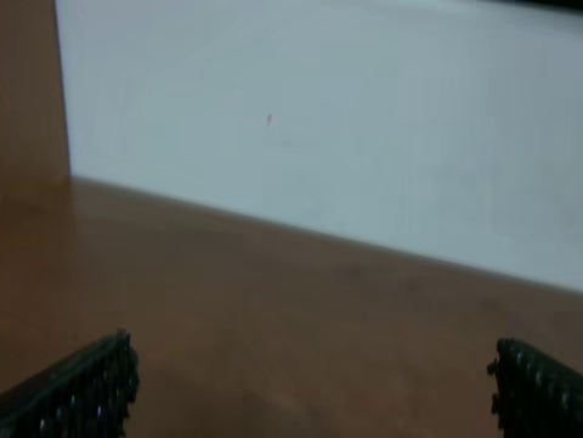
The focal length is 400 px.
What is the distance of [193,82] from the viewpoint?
0.640m

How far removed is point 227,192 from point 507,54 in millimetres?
474

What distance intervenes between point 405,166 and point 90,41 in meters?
0.539

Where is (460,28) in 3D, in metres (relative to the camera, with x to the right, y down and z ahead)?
(0.230, -0.258, 0.515)

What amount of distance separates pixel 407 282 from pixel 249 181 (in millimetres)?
305

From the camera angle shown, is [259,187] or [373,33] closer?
[373,33]

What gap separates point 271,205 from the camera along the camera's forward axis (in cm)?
67.6

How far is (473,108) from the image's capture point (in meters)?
0.542

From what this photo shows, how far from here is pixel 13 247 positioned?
0.516 meters

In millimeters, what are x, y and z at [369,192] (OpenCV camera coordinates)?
(126, -42, 623)

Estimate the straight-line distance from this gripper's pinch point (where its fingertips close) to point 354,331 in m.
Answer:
0.369

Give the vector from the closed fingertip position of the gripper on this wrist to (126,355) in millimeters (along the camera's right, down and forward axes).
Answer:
(-47, 0, 5)

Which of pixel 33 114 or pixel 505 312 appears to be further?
pixel 33 114

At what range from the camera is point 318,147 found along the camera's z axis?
62.2cm

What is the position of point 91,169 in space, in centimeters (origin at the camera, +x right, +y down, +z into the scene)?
(-36.0, -8.9, 74.2)

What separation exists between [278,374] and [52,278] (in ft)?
0.944

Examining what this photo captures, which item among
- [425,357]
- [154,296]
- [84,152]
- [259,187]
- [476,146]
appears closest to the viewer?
[425,357]

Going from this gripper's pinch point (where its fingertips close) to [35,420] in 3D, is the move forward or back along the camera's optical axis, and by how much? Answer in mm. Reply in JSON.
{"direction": "back", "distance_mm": 25}

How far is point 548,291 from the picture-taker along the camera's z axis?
58.8 cm

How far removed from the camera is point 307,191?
651mm

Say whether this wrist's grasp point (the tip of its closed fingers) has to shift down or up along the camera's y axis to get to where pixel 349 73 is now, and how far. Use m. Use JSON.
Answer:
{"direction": "up", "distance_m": 0.247}

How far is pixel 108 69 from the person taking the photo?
26.23 inches

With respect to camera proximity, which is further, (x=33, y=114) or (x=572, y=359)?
(x=33, y=114)

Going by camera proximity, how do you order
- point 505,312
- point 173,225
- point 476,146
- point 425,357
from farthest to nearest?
point 173,225, point 476,146, point 505,312, point 425,357

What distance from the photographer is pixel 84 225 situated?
1.937 ft

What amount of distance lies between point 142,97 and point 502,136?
1.864ft

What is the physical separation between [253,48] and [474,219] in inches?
16.85
